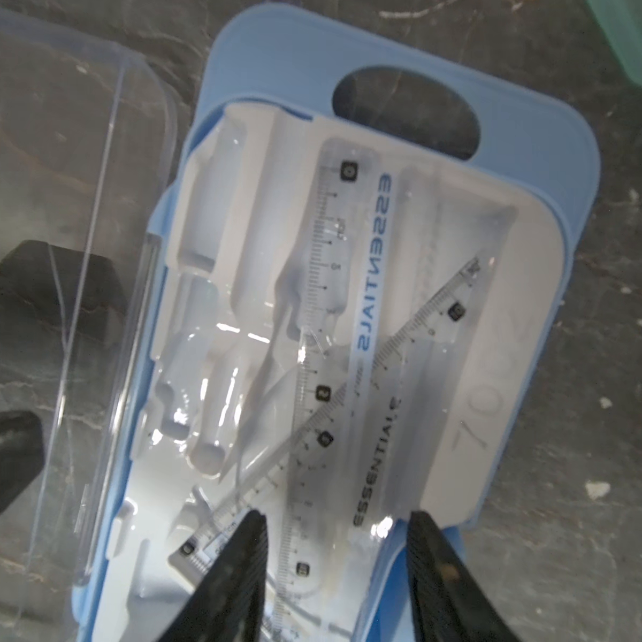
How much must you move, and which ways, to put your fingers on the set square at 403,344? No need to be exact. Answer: right 1 cm, up 4 cm, forward 2 cm
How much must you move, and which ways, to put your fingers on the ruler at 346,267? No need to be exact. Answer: right 0 cm, up 6 cm, forward 2 cm
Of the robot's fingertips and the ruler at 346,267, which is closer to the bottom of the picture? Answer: the robot's fingertips
